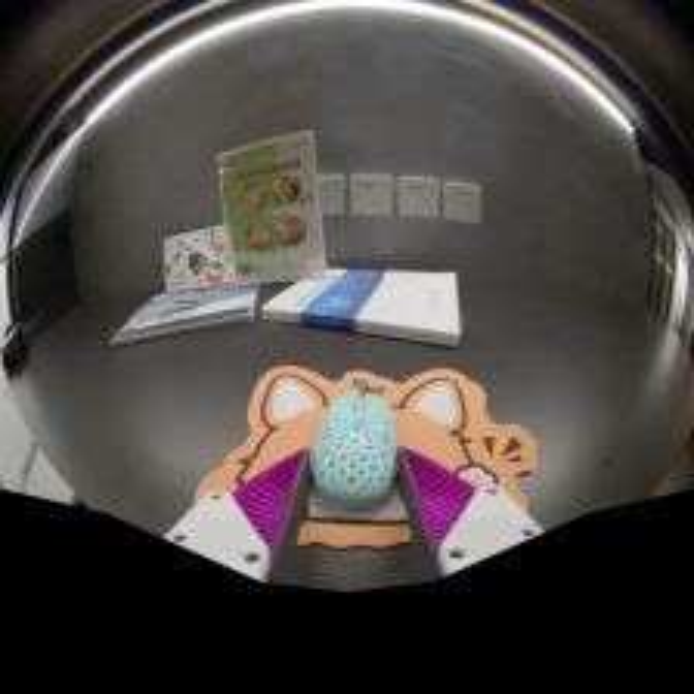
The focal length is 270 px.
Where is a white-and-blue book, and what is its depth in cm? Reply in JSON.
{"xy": [416, 308], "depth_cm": 39.4}
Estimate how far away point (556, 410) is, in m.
0.221
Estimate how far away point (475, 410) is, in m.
0.237
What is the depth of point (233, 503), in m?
0.088
